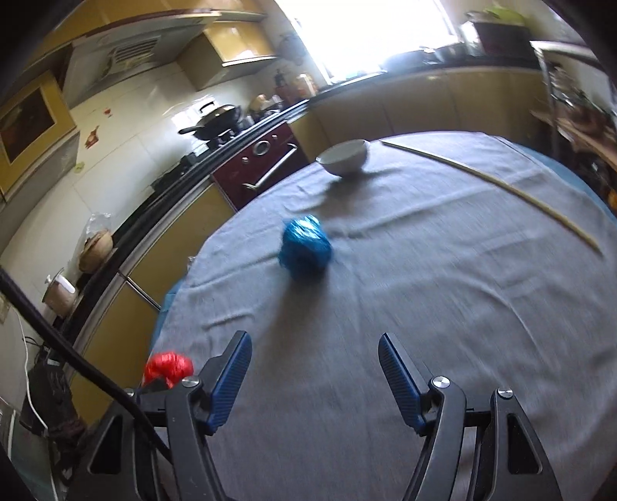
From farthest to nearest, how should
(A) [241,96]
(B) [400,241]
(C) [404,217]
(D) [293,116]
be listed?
1. (A) [241,96]
2. (D) [293,116]
3. (C) [404,217]
4. (B) [400,241]

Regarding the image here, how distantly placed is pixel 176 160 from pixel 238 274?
3.711 ft

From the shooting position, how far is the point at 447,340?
176 millimetres

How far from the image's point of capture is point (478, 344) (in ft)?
0.520

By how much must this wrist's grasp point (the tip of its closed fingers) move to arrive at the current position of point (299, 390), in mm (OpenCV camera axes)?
(-14, 78, 79)

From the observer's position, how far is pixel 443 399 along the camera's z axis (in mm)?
64

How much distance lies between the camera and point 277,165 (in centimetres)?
91.8

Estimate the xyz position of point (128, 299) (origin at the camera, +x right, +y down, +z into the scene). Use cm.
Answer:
(-46.9, 7.0, 46.8)

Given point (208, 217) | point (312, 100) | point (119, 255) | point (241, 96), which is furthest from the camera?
point (241, 96)

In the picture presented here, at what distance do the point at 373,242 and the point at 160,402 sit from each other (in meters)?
0.290

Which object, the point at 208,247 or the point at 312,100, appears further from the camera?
the point at 312,100

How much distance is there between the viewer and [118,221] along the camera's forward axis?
832 mm

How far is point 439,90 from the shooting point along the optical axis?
2.850 feet

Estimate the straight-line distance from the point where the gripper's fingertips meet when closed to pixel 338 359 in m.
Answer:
0.101

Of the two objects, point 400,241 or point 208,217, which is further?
point 208,217

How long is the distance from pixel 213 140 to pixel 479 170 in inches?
46.89

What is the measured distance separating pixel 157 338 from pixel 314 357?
34.7cm

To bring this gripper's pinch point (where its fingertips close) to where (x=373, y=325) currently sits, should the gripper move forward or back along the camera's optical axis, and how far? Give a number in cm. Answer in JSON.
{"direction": "forward", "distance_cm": 9.4}

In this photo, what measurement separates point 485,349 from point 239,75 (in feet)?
6.957

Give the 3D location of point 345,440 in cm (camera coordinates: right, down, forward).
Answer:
(2.7, 13.7, 15.7)

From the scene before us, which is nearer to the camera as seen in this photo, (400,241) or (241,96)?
(400,241)

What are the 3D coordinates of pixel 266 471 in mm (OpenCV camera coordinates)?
(-42, 183, 157)

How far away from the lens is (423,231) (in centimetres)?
27.5

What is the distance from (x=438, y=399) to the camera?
2.63 inches

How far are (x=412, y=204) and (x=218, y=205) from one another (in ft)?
2.037

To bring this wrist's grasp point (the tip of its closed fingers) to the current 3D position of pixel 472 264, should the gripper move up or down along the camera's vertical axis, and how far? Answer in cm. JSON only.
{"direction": "up", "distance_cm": 4.5}

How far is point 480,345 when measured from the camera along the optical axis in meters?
0.156
